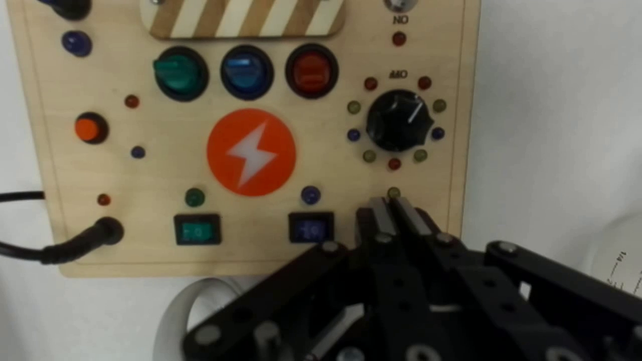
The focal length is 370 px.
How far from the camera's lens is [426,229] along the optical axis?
13.8cm

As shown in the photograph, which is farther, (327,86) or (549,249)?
(549,249)

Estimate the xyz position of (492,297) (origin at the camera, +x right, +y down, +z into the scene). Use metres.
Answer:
(0.043, 0.029, 0.093)

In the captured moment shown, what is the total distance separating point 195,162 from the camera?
169 millimetres

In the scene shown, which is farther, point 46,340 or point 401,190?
point 46,340

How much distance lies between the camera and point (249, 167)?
16.7cm

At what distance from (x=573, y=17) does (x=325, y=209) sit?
14.8 centimetres

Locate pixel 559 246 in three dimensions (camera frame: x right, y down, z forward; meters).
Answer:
(0.129, 0.036, 0.200)

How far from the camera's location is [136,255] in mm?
181

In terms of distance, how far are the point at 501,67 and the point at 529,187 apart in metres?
0.063

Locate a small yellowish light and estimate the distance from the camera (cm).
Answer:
(393, 192), 16.6 cm

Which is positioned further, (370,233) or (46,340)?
(46,340)

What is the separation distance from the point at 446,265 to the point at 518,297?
0.025 metres

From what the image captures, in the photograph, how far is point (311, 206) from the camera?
0.171 m

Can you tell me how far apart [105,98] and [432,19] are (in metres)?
0.145

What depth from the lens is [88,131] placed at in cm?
16.4

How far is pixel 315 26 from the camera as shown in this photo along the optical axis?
149 millimetres

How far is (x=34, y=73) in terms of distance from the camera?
0.533 ft
